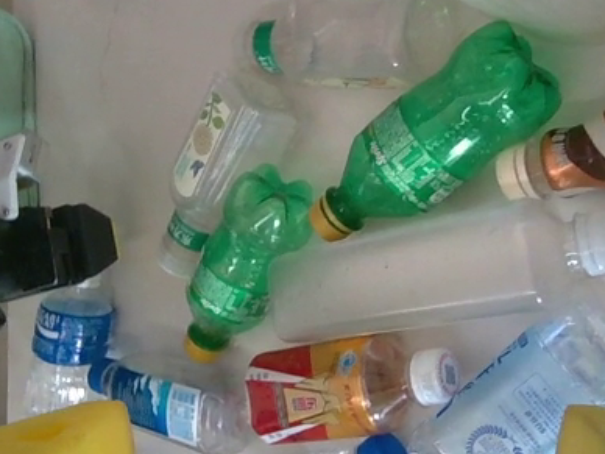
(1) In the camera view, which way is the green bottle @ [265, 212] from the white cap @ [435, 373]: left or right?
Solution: left
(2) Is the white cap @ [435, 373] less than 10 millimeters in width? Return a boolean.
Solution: False
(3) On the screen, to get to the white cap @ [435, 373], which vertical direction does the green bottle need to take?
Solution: down
